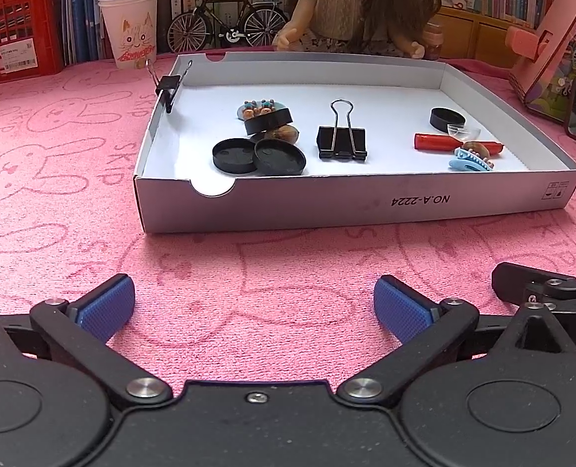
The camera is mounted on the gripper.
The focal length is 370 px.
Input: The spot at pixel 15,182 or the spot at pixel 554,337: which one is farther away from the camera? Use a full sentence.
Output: Measured from the camera, the farther of the spot at pixel 15,182 and the spot at pixel 554,337 is the spot at pixel 15,182.
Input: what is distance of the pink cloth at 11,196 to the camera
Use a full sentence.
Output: The distance from the camera to the pink cloth at 11,196 is 19.6 cm.
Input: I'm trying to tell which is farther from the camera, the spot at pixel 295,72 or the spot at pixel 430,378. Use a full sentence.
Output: In this photo, of the spot at pixel 295,72 and the spot at pixel 430,378, the more distant one is the spot at pixel 295,72.
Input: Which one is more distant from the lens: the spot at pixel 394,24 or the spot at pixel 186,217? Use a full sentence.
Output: Comparing how far the spot at pixel 394,24 and the spot at pixel 186,217 are from the camera, the farther is the spot at pixel 394,24.
